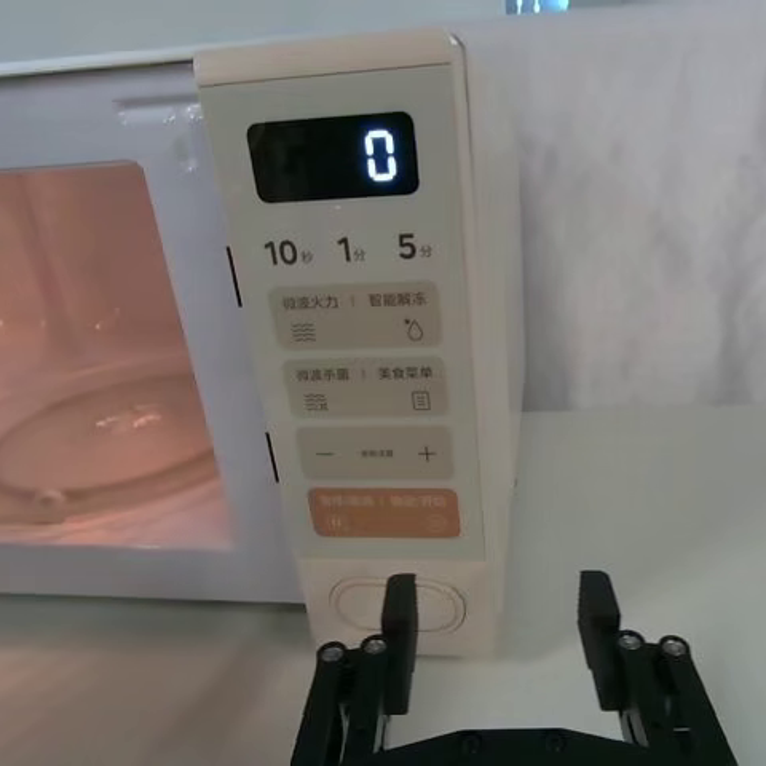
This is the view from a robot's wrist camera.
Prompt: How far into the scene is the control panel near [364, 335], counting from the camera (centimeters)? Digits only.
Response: 21.3

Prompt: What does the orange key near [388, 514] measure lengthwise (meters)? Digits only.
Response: 0.059

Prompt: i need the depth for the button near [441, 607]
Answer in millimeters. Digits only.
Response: 256

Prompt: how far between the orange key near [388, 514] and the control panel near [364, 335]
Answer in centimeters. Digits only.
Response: 7.1

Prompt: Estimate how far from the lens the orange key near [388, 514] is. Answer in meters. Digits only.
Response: 0.240

